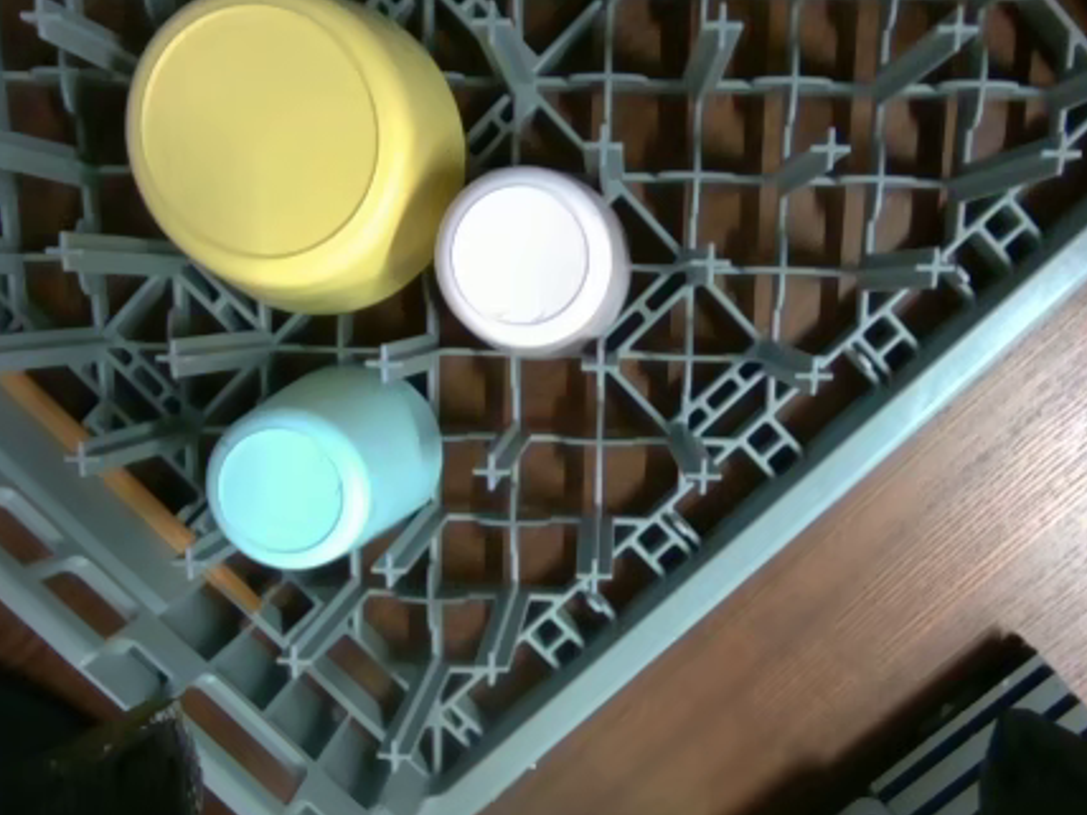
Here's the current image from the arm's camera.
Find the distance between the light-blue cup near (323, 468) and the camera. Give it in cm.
27.8 cm
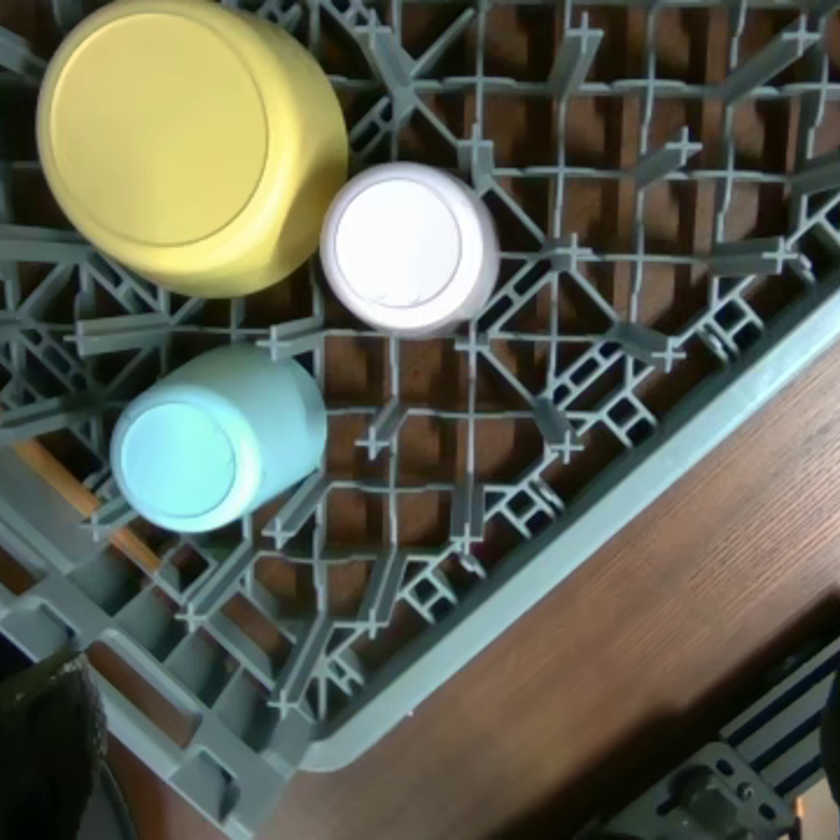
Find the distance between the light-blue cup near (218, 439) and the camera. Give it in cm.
27.8 cm
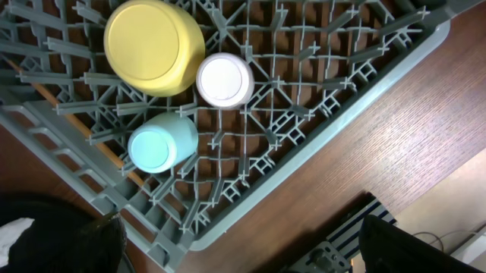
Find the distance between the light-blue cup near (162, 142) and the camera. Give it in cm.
27.8 cm
